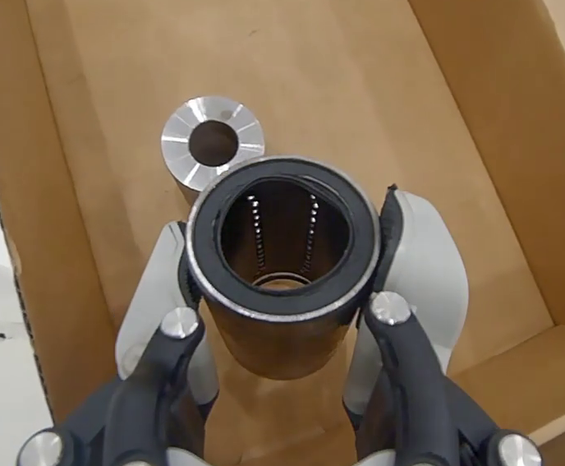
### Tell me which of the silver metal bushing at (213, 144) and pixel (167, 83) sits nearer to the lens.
The silver metal bushing at (213, 144)

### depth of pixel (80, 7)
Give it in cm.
20.0 centimeters

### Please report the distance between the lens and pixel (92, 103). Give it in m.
0.193 meters

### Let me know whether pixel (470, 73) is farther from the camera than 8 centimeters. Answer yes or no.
Yes

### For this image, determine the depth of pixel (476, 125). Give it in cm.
19.5 centimeters

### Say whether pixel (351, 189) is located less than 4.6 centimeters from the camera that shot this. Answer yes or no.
No

